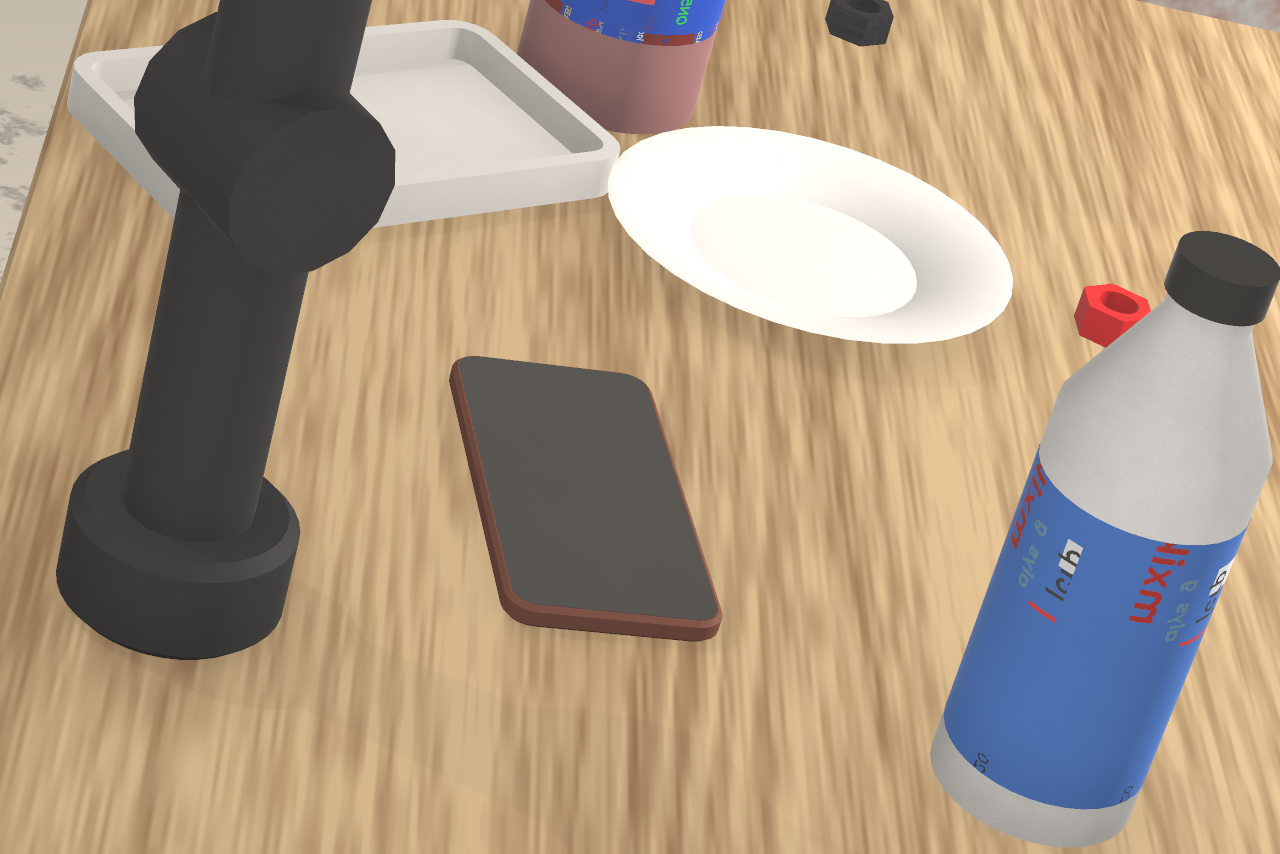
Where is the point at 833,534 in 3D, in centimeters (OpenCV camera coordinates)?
(6.5, 3.6, 113.9)

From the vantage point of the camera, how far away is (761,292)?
1.263m

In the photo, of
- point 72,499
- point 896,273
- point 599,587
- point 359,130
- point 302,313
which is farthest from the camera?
point 896,273

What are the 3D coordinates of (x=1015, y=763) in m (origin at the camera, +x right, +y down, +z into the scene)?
(0.112, 0.100, 1.009)

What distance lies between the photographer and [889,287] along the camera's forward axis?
1.291 m

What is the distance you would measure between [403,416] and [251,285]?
0.202 meters

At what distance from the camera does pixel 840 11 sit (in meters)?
1.481

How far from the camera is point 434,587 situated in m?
1.056

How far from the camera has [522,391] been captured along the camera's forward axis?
115.2 centimetres

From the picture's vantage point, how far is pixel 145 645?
0.985 metres

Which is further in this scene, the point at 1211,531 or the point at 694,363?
the point at 694,363

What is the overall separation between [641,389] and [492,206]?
5.24 inches

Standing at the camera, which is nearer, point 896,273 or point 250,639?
point 250,639

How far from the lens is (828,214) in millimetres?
1330

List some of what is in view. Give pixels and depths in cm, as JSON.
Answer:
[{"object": "nut", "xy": [860, 21], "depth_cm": 147.9}, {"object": "plate", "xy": [810, 234], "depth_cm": 131.2}]

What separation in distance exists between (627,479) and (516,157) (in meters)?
0.228

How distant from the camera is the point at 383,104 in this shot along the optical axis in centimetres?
131.9

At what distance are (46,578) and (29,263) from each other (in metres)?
0.183
